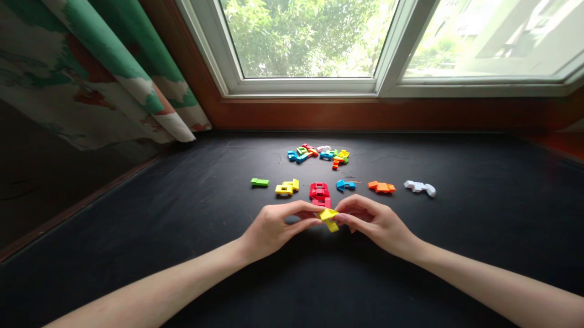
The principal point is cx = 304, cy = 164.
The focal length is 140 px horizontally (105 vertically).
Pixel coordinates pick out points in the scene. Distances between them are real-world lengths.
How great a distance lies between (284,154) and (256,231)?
0.959 ft

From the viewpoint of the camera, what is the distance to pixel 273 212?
184 mm

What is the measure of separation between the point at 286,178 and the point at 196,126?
0.444m

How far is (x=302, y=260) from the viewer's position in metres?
0.203

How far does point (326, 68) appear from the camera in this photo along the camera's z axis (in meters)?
3.624

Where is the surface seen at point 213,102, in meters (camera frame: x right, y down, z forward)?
(-0.312, -0.283, 0.491)

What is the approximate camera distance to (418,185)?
0.312 meters

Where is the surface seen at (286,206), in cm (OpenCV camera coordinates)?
(-2.3, 7.7, 19.3)

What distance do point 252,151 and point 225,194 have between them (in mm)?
196

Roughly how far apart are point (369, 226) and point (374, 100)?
506 millimetres

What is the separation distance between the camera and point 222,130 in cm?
57.2

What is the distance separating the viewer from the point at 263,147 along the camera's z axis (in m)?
0.465

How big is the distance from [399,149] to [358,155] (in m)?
0.158

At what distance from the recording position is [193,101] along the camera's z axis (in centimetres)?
44.9

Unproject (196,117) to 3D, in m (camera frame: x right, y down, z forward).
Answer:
(-0.367, -0.213, 0.489)

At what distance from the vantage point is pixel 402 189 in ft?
1.050

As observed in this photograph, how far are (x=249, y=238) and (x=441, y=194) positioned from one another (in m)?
0.390

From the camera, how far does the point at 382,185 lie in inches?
12.15
